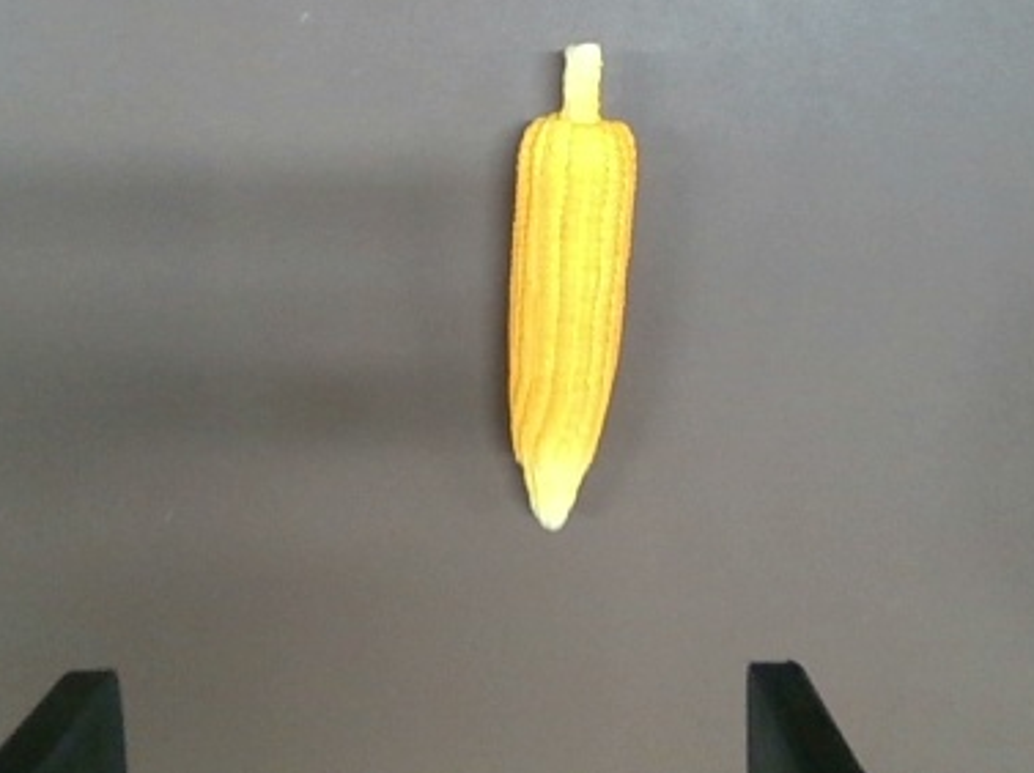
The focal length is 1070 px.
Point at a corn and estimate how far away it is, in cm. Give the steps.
Location: (571, 272)
Edges: (555, 530), (583, 46)
Size in the image = √((583 − 555)² + (530 − 46)²) = 485 px
Actual size ≈ 20.5 cm
Distance from the camera = focal length × actual size ÷ size in the image = 1070 × 20.5 ÷ 485 = 45.2 cm
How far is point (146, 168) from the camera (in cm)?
46.1
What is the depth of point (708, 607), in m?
0.494
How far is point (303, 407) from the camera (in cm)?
48.1
